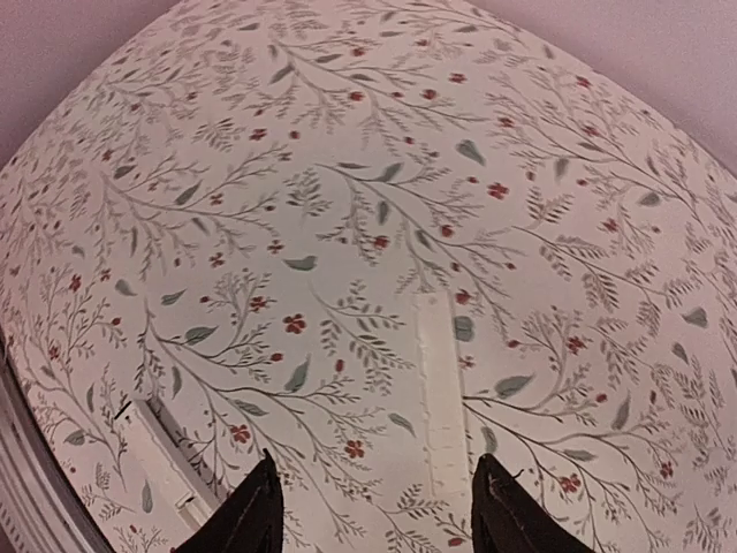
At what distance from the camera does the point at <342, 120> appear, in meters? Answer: 0.360 meters
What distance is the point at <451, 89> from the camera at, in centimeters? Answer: 36.2 centimeters
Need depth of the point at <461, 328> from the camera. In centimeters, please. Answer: 28.3 centimeters
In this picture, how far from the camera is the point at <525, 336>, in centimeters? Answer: 27.6 centimeters
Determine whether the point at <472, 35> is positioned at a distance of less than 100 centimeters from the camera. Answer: Yes
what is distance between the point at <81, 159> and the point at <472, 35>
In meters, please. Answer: 0.509 meters
